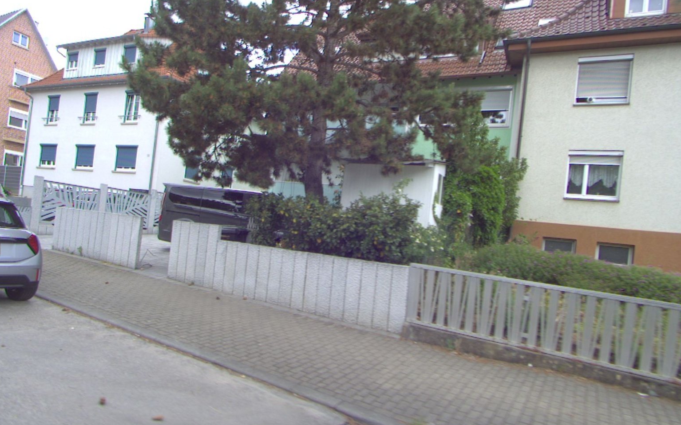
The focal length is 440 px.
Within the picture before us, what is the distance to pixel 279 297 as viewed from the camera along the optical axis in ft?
24.8

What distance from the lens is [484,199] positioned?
409 inches

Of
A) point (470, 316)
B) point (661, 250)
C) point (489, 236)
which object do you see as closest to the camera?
point (470, 316)

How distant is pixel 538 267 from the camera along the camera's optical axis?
7.79m

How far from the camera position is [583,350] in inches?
215

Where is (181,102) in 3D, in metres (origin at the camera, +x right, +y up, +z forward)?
(-2.99, 1.98, 8.19)

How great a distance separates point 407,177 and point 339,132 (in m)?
1.66

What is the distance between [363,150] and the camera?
7905 mm

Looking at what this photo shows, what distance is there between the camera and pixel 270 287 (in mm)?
7681

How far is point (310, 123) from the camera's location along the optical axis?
7889mm

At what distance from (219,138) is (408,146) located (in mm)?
3825

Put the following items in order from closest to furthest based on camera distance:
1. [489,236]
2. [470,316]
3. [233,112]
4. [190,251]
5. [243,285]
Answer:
[470,316] → [233,112] → [243,285] → [190,251] → [489,236]

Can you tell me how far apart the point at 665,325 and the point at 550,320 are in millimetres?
1873

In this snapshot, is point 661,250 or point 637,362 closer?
point 637,362

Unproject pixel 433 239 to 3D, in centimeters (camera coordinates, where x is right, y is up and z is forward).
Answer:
(164, -47, 783)

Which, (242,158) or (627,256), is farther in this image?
(627,256)

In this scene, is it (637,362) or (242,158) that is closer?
(637,362)

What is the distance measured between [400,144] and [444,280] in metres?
2.96

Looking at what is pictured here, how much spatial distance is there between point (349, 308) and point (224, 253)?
2.77 m

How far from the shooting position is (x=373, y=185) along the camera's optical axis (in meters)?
8.97

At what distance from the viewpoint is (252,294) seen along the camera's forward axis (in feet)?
25.8

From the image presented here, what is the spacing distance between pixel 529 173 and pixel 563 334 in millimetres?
9685

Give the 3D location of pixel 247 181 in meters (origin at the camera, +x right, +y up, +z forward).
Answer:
(-1.80, 0.58, 8.46)
